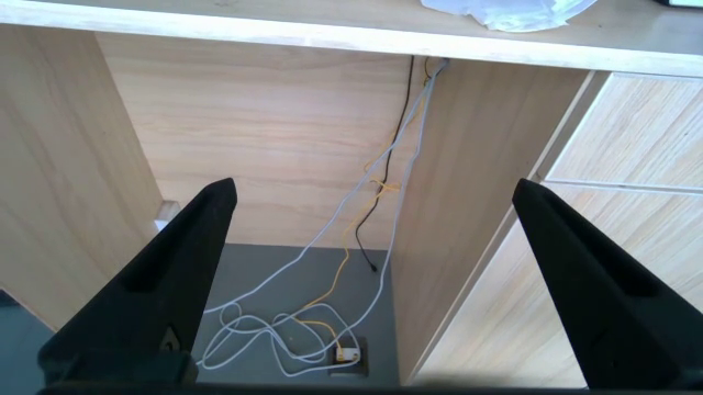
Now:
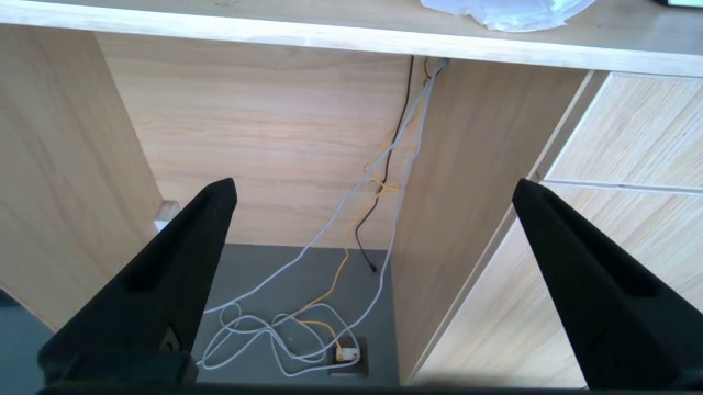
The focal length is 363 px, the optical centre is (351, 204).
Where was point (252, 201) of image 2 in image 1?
[252, 201]
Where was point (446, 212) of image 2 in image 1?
[446, 212]
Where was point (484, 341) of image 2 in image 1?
[485, 342]
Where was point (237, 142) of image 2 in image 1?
[238, 141]
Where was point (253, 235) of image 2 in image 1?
[253, 235]
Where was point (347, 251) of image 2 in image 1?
[348, 251]
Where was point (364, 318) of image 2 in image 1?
[364, 318]
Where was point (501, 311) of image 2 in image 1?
[501, 311]
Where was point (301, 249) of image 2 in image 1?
[301, 249]
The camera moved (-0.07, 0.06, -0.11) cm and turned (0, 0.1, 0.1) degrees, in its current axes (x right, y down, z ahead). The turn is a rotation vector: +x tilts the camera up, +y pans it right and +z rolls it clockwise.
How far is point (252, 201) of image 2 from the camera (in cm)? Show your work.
In image 1: (252, 201)
Lens distortion: small
Without the rotation = (252, 201) rotated by (0, -0.1, -0.1) degrees = (251, 201)
Disparity in x = 251 − 252 = -1 px, too small to triangulate
Estimated depth ≈ 119.3 cm
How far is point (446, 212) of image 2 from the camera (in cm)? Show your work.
In image 1: (446, 212)
Lens distortion: small
Without the rotation = (446, 212) rotated by (0, -0.1, -0.1) degrees = (445, 212)
Disparity in x = 445 − 446 = -1 px, too small to triangulate
Estimated depth ≈ 75.1 cm
